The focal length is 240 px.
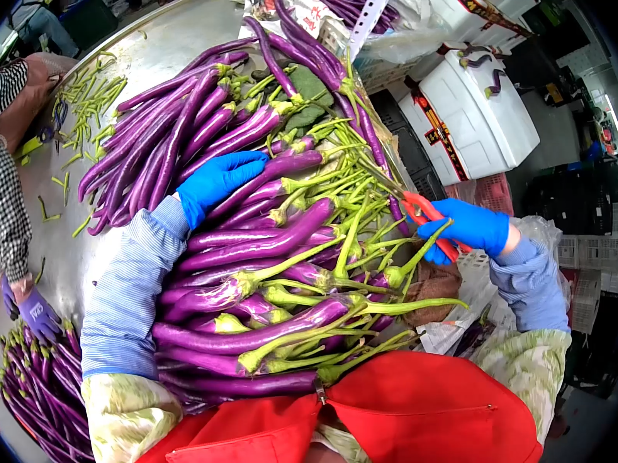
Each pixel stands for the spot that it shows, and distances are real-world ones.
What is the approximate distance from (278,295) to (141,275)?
159 mm

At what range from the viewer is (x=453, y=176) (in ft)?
2.815

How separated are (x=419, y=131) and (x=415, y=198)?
84.8 cm

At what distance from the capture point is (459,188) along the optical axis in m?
1.072

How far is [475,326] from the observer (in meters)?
0.723

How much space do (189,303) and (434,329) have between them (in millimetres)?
447

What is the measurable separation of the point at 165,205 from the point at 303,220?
17.0 cm

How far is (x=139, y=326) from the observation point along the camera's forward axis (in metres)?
0.200

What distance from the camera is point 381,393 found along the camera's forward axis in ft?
0.613

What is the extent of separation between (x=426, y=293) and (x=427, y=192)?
55.3 centimetres

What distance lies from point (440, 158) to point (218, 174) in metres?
0.963

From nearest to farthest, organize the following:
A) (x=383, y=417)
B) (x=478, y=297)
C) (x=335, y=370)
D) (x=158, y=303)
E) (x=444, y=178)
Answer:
(x=383, y=417), (x=335, y=370), (x=158, y=303), (x=478, y=297), (x=444, y=178)

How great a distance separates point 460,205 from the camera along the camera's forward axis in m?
0.253

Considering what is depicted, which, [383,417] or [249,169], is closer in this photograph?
[383,417]

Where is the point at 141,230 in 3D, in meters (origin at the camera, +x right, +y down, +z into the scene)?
(-0.192, -0.001, 0.224)

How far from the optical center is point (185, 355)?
22.7cm

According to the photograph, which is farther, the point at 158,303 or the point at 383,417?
the point at 158,303

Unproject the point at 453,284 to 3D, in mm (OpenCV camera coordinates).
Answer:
(286, 105, 398)

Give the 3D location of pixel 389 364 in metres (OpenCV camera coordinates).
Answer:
(0.100, 0.162, 0.246)

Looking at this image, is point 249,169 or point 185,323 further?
point 249,169

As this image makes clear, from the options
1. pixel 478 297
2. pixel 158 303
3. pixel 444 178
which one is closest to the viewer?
pixel 158 303

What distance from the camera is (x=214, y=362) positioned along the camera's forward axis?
20.0 cm

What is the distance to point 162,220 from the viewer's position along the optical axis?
0.781 feet
